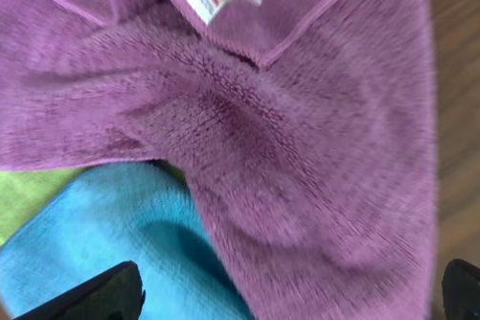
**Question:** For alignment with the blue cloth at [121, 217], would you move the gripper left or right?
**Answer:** left

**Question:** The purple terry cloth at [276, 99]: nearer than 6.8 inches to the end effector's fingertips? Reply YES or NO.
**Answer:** YES

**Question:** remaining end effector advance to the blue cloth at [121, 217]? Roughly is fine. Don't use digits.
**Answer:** two inches

